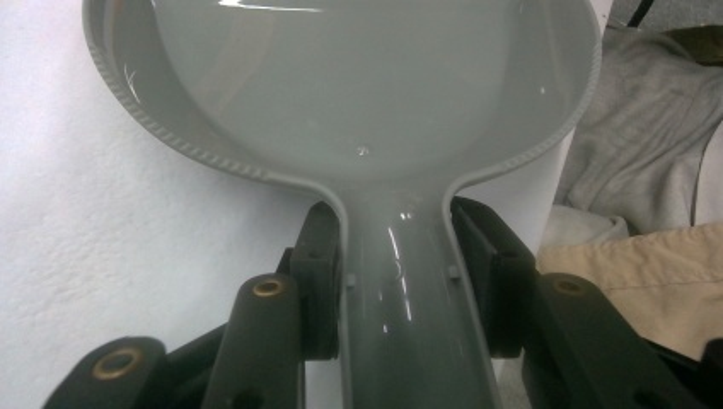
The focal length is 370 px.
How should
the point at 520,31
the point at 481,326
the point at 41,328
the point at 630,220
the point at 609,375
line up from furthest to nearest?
the point at 630,220, the point at 520,31, the point at 41,328, the point at 481,326, the point at 609,375

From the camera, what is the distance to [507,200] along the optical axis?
0.480 feet

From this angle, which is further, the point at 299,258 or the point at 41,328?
the point at 41,328

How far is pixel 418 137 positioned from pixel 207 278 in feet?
0.308

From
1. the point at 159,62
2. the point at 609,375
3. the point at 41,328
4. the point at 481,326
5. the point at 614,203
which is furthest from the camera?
the point at 614,203

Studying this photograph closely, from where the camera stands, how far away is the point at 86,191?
0.134m

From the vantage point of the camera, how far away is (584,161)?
0.358 m

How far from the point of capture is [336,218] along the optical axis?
93mm

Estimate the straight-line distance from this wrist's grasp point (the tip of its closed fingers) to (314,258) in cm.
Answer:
4.2

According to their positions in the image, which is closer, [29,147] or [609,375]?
[609,375]

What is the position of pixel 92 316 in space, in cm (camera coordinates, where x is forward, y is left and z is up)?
(12.0, 8.8, -3.7)

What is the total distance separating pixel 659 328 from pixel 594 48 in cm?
16.8

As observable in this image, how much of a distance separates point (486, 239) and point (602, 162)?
345mm

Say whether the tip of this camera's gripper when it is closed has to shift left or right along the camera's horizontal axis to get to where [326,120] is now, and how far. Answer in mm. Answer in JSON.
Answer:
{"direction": "left", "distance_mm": 24}

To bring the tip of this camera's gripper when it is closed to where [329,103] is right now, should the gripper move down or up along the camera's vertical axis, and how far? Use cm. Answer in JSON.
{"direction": "up", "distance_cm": 5.0}

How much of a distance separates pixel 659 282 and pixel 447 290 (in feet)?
0.702

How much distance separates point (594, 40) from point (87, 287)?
0.206 metres

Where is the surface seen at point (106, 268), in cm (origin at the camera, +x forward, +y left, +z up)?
(12.6, 8.8, -2.2)

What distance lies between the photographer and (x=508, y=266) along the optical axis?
72 mm

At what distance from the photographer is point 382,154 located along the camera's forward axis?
138mm

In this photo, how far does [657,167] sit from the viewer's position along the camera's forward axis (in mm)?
321

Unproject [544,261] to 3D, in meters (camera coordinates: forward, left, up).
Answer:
(0.254, -0.126, -0.039)

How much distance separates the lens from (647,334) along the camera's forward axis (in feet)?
0.689

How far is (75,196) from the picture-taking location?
13.3cm

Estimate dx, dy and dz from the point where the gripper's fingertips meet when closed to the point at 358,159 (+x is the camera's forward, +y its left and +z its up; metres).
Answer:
(0.022, 0.011, 0.024)
